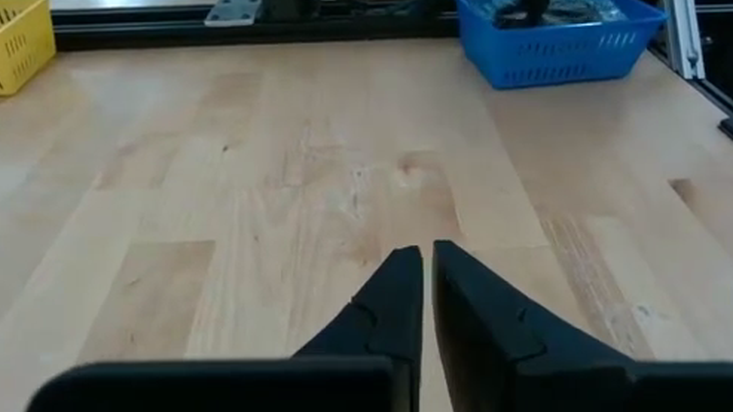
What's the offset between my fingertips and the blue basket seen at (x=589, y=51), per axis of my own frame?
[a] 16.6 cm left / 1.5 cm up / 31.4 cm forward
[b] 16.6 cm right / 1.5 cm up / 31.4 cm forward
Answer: b
